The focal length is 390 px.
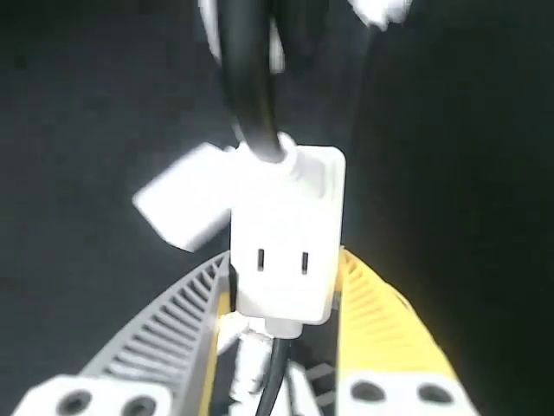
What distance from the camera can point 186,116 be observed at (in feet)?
0.715

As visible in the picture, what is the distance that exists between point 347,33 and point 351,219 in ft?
0.325

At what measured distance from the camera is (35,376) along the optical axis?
21.5 centimetres

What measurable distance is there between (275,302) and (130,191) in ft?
0.440

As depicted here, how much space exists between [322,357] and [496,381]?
0.266 feet

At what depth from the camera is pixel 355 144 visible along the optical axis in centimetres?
20.5

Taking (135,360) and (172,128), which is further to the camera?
(172,128)

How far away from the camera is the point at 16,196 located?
0.227 metres

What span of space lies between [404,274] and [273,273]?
0.105 meters

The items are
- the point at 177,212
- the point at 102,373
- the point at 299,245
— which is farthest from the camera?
the point at 177,212

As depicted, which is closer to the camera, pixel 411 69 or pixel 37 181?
pixel 411 69

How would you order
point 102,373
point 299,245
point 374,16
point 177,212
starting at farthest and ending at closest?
point 374,16
point 177,212
point 299,245
point 102,373

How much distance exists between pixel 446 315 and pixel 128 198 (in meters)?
0.175

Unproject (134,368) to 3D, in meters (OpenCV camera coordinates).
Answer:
(-0.027, 0.034, 0.081)

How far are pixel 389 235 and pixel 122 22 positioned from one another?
0.191m

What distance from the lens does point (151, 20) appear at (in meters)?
0.226

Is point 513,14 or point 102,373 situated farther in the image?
point 513,14

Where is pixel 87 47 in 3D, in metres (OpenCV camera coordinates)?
(-0.105, -0.091, 0.230)

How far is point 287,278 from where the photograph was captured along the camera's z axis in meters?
0.114

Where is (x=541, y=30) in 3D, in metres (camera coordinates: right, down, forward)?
(0.138, -0.087, 0.198)

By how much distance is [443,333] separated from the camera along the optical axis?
0.623 feet

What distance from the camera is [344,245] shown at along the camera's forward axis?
0.200 meters

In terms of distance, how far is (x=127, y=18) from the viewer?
0.228 m
